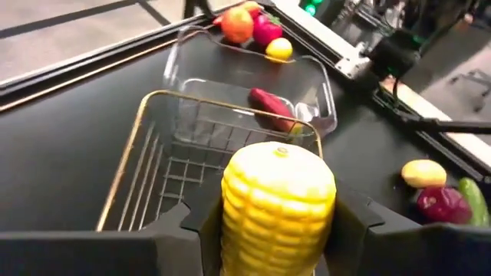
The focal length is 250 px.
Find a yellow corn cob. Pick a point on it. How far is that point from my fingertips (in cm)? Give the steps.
Where the fingertips would meet: pixel (270, 183), depth ≈ 11.0 cm
Yellow corn cob: pixel (278, 200), depth ≈ 7.5 cm
Ahead = object depth - fingertip depth = 7.5 - 11.0 = -3.5 cm
Right of the fingertips ≈ -0.1 cm
Down from the fingertips ≈ -0.1 cm
Distance = √(ahead² + right² + down²) = √((-3.5)² + (-0.1)² + (-0.1)²) = 3.5 cm
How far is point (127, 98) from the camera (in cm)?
41.9
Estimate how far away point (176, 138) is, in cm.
40.2
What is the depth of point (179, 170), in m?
0.374
